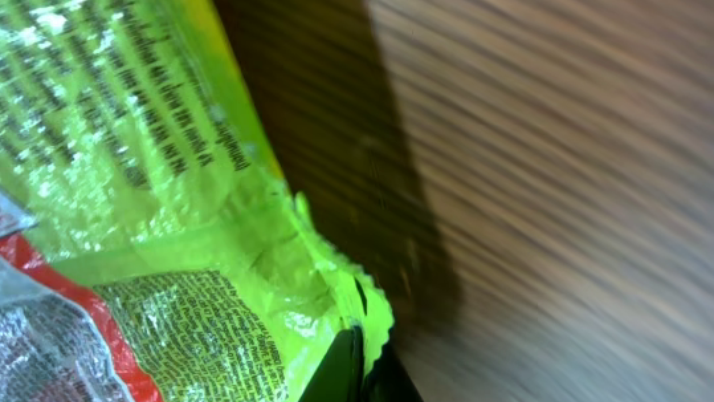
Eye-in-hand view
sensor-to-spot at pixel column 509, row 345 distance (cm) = 8.3
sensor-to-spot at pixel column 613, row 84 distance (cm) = 5.8
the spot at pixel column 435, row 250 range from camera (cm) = 8.0
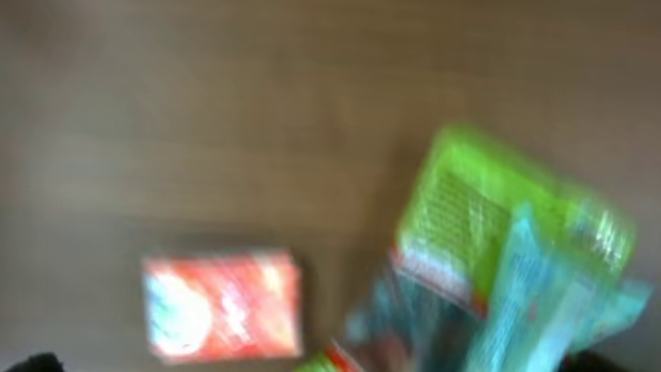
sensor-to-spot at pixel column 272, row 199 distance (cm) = 28.9
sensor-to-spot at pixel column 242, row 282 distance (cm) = 26.1
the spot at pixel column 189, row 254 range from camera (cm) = 28.3
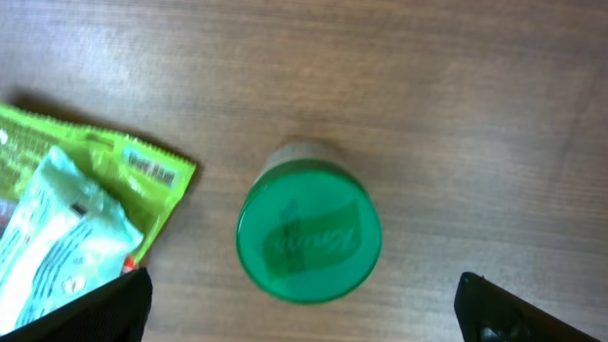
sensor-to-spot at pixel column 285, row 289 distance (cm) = 13.1
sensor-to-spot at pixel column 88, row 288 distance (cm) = 20.3
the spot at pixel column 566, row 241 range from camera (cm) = 23.1
